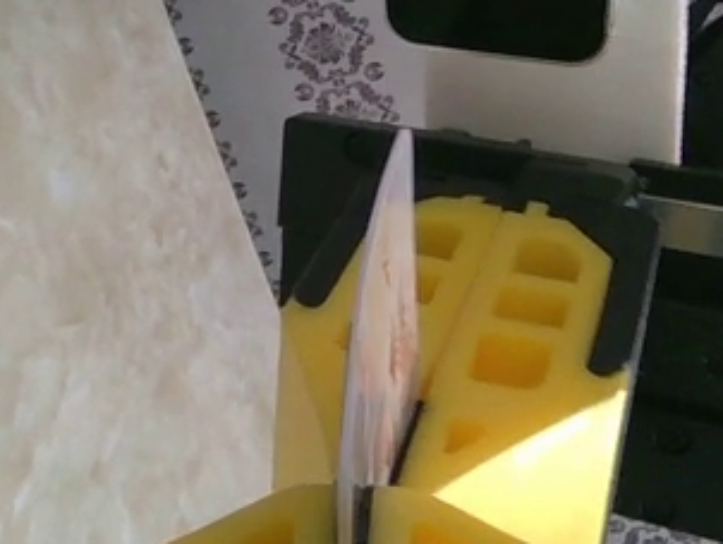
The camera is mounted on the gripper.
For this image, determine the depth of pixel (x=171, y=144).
0.577 metres

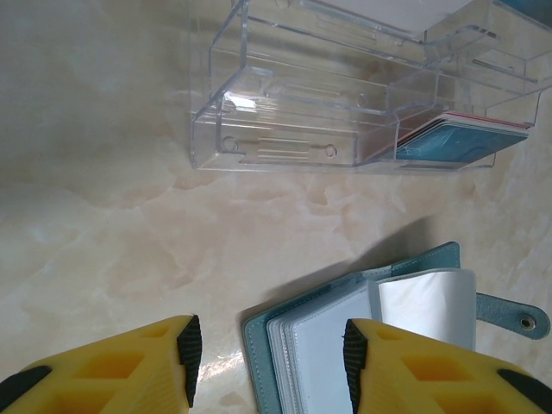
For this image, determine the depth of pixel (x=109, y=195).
0.139 metres

